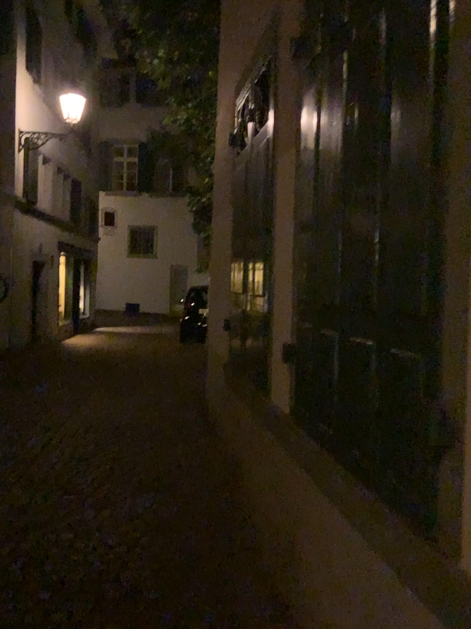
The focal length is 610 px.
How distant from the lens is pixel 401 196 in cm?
177

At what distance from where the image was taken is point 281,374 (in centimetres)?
317

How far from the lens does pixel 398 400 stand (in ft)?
5.82

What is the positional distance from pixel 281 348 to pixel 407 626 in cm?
169

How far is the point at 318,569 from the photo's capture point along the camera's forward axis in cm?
244

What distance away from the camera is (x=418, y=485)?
1647 mm

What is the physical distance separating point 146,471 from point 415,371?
11.5ft

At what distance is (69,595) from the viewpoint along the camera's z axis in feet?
9.70

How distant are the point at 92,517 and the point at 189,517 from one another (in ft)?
2.01

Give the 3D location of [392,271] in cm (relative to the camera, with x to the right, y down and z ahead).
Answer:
(47, -13, 182)

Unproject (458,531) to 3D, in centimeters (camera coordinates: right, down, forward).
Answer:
(53, 52, 145)

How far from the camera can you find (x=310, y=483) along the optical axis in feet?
8.45

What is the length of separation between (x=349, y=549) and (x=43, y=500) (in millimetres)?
2686

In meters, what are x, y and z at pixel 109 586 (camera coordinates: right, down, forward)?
(-0.62, 1.34, 3.04)

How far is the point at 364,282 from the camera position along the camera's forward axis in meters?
2.07

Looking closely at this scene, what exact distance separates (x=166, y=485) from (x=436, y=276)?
3.38m

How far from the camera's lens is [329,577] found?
2287mm
